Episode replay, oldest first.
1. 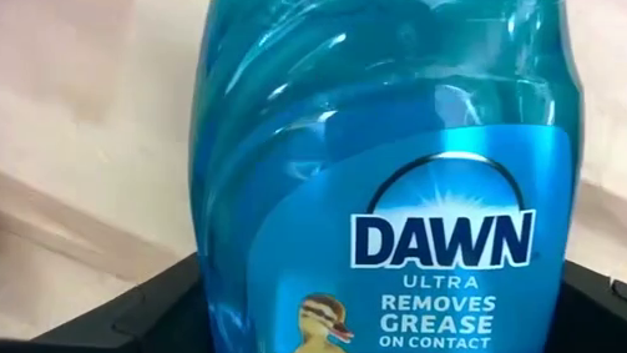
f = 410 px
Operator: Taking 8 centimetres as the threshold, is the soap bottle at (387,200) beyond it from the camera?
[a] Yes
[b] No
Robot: b
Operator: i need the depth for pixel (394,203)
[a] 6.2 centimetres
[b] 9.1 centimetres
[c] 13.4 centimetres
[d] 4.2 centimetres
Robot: a
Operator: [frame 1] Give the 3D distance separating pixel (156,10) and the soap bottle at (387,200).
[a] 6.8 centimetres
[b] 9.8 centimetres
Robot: b
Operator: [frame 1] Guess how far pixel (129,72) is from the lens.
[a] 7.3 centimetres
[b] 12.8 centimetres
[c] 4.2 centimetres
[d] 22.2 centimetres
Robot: b
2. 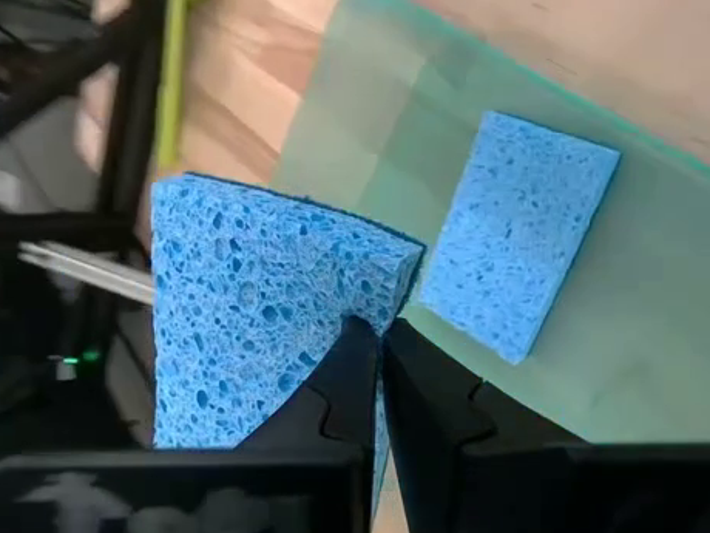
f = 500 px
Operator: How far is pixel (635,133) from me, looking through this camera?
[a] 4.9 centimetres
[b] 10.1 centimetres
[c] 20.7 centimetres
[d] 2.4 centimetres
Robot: c
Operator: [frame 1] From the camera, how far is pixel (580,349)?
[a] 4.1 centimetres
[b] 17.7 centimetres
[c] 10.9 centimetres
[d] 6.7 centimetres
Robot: d
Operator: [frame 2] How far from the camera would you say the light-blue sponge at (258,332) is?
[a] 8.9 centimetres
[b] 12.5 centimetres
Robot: b
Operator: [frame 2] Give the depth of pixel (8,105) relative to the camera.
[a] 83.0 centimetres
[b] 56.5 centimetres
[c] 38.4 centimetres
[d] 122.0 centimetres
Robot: c
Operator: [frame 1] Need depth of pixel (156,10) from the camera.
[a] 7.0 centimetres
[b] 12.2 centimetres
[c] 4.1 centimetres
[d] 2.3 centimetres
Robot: b
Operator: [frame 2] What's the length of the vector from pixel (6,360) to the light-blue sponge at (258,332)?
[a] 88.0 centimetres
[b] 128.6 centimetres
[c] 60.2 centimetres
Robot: c
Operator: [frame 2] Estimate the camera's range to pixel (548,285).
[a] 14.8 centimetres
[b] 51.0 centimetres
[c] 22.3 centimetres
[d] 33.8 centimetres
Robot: c
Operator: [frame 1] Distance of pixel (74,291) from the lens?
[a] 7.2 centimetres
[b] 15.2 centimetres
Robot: b
